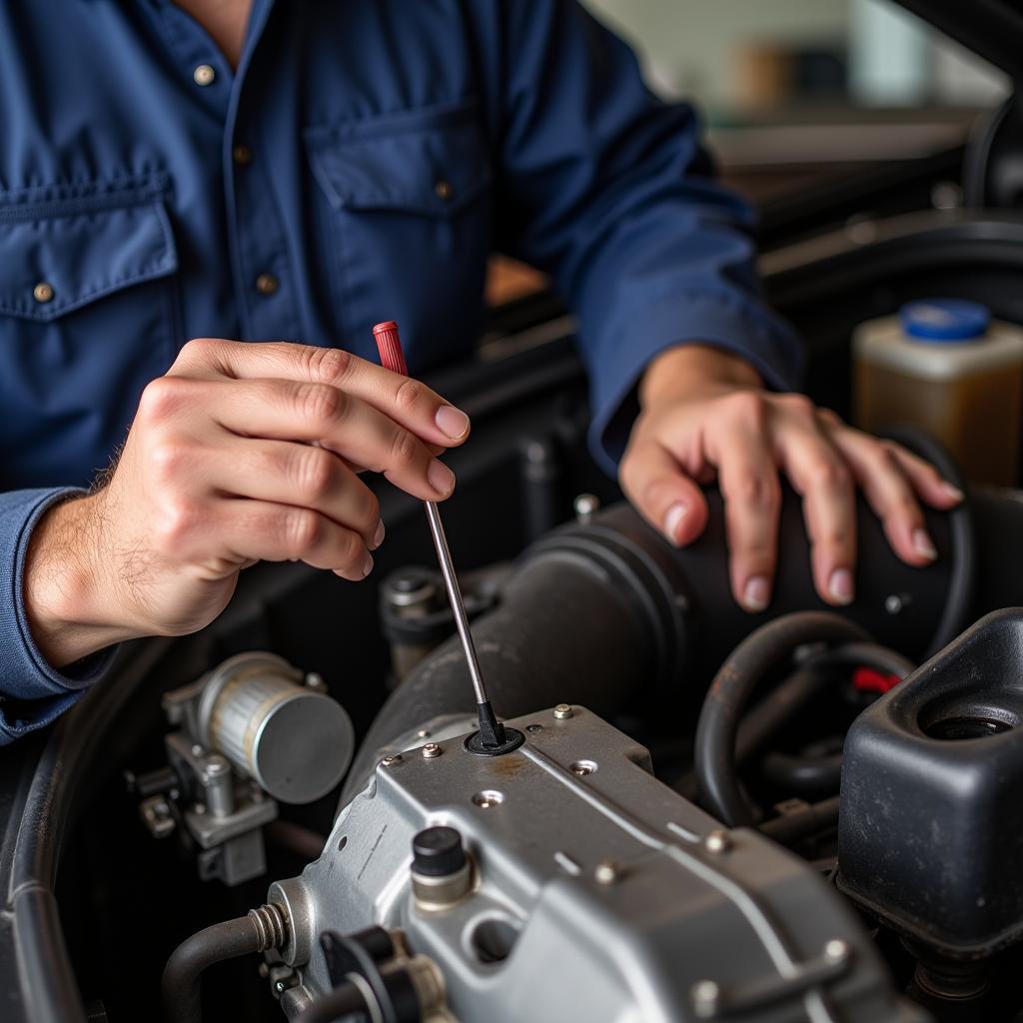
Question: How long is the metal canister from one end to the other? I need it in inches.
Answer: 3.1 inches

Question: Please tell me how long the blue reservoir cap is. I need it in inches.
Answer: 2.4 inches

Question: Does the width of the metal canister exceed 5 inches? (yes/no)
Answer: no

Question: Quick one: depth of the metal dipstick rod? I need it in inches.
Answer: 31.3 inches

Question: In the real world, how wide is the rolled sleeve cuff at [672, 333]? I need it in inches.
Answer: 5.0 inches

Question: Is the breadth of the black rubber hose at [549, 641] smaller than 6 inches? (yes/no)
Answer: yes

